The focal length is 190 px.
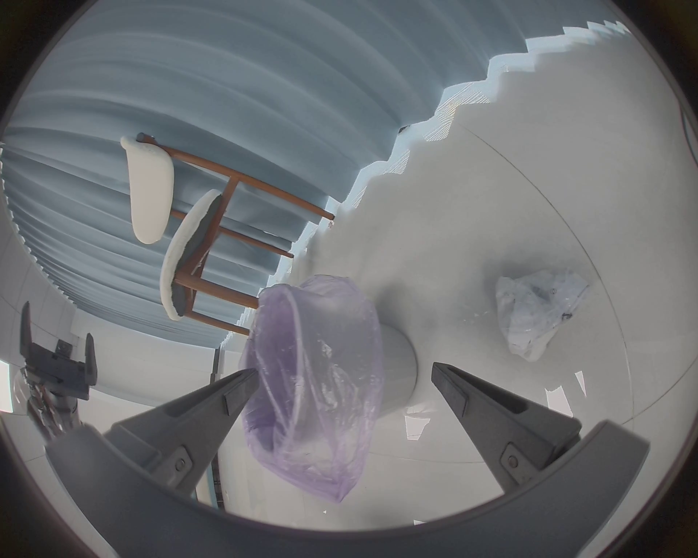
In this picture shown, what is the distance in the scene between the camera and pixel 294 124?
463mm

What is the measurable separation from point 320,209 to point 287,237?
0.880 feet

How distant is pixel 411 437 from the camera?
262mm

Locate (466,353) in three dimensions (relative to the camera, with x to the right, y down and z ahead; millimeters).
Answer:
(182, 114, 249)

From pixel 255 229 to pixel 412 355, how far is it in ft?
2.626

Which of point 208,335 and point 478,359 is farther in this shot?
point 208,335

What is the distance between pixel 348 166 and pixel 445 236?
1.468 ft

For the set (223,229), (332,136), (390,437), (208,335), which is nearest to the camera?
(390,437)

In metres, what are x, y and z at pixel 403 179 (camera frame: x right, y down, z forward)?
(0.154, -0.278, 0.477)

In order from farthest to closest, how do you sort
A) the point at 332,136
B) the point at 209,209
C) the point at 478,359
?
1. the point at 332,136
2. the point at 209,209
3. the point at 478,359

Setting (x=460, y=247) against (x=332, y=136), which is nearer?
(x=460, y=247)

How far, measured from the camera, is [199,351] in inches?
108.82

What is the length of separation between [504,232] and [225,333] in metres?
2.836

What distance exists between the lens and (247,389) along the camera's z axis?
0.264ft

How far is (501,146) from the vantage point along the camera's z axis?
26.6cm

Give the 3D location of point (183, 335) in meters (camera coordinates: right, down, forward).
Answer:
(-2.416, 0.821, 2.146)

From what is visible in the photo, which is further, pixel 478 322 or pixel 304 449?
pixel 478 322

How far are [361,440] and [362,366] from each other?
6.4 cm

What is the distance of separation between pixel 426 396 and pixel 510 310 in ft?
0.643

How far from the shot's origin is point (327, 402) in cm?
13.8

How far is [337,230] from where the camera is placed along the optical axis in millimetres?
679

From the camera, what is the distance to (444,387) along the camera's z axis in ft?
0.260

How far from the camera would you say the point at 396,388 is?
260mm
